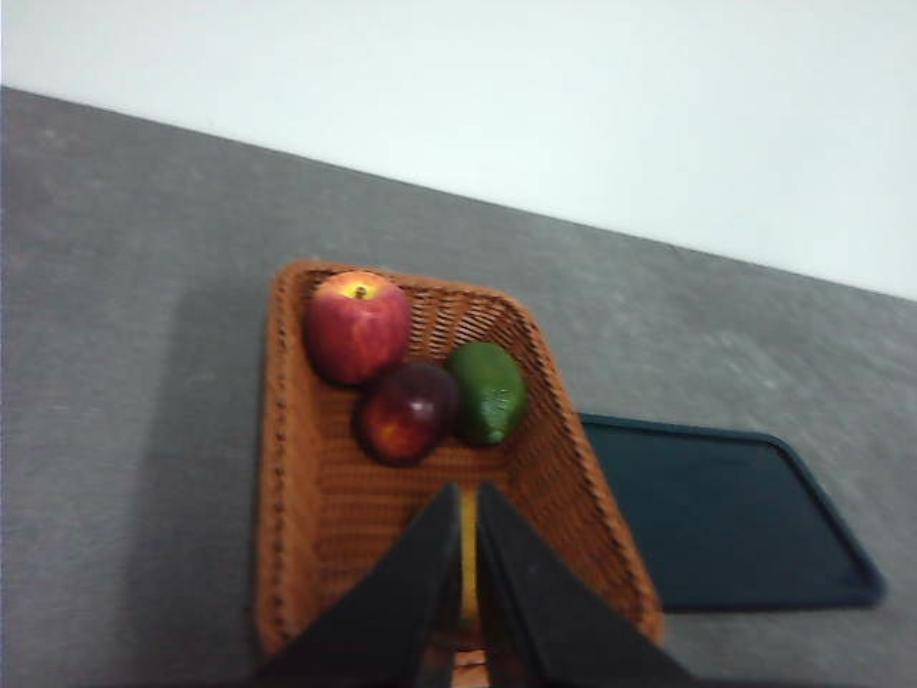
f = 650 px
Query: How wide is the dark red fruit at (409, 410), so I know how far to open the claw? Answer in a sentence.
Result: To fit around the dark red fruit at (409, 410), the fingers should spread 6.7 centimeters.
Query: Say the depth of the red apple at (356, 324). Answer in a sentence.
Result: The distance between the lens and the red apple at (356, 324) is 40.4 centimeters.
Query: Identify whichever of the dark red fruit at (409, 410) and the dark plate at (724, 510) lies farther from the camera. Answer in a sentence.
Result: Of the dark red fruit at (409, 410) and the dark plate at (724, 510), the more distant from the viewpoint is the dark plate.
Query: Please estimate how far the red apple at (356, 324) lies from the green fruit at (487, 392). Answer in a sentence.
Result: As the crow flies, the red apple at (356, 324) to the green fruit at (487, 392) is 9.4 centimeters.
